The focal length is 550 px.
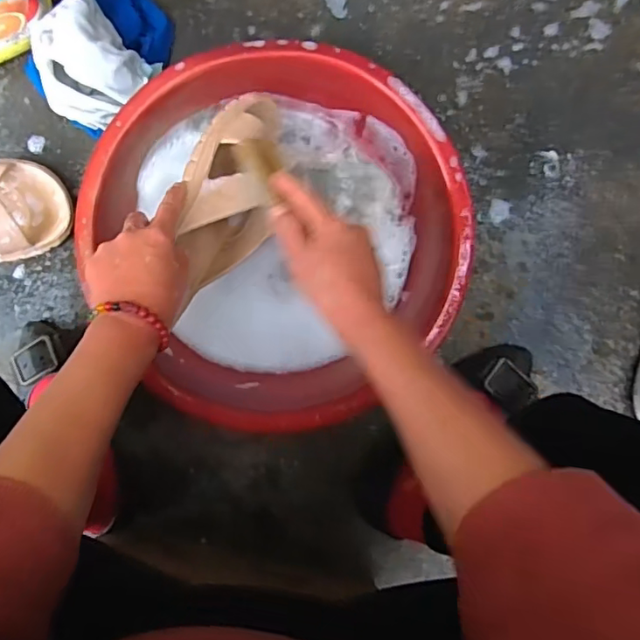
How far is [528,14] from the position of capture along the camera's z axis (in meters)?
0.629

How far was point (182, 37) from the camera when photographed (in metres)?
0.590

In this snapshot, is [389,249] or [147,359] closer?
[147,359]

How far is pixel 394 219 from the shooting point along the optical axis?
2.019 ft

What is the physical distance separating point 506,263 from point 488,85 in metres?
0.202

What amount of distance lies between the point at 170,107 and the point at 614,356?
541mm

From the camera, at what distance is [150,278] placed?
414mm

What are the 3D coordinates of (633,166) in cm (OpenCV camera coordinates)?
(32.0, -16.5, 63.4)

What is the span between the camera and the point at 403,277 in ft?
1.996

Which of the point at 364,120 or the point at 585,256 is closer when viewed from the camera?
the point at 364,120

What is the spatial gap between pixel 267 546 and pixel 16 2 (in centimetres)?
62.7

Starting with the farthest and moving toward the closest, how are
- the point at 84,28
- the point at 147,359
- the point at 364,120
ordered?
the point at 364,120, the point at 84,28, the point at 147,359

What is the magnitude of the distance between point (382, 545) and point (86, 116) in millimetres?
571

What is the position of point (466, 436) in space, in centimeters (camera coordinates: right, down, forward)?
(8.0, 6.5, 35.1)

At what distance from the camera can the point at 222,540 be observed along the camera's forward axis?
642mm

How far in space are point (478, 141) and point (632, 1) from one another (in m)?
0.224

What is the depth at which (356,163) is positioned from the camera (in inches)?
23.87

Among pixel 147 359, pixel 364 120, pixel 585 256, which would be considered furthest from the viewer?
pixel 585 256

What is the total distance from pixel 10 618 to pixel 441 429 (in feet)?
0.825

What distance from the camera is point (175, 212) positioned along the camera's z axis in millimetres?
457

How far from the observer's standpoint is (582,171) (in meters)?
0.645

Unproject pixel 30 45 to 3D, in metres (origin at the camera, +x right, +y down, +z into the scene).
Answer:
(-0.308, -0.292, 0.520)
